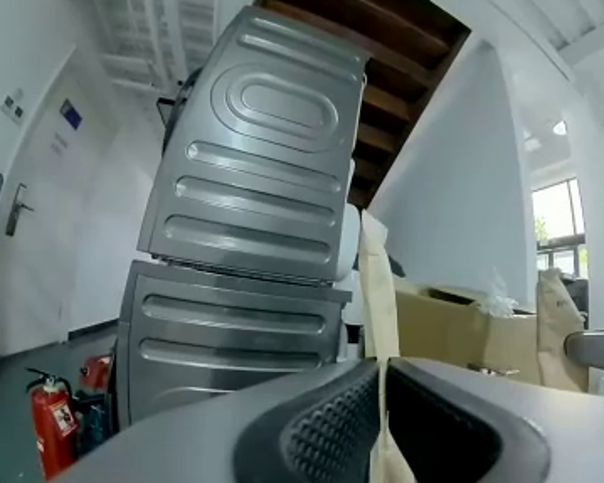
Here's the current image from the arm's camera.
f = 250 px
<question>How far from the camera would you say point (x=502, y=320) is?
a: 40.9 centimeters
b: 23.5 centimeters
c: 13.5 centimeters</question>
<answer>a</answer>
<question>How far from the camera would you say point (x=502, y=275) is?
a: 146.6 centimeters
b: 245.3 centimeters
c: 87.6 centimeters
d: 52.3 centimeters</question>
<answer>c</answer>
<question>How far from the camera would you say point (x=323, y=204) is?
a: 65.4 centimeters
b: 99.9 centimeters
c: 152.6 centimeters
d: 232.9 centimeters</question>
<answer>a</answer>
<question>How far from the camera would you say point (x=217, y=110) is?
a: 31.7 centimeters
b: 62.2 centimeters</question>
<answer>b</answer>
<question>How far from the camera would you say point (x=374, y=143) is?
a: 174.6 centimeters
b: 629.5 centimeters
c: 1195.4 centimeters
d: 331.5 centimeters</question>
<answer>a</answer>
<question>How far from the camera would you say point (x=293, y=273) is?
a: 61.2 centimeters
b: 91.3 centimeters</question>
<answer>a</answer>
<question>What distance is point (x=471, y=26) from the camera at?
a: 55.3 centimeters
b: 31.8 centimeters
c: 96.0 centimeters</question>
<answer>c</answer>
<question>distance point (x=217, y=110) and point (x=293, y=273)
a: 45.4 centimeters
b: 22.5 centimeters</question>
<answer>a</answer>
